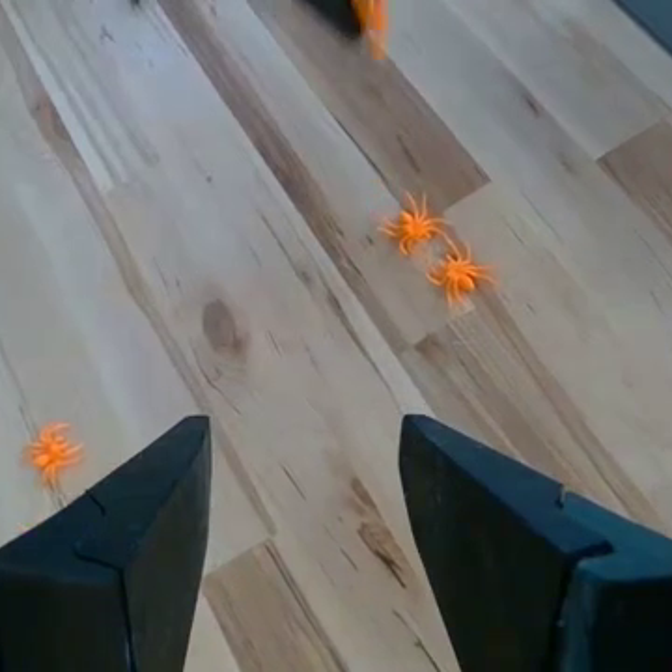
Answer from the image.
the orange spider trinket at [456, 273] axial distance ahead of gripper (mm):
188
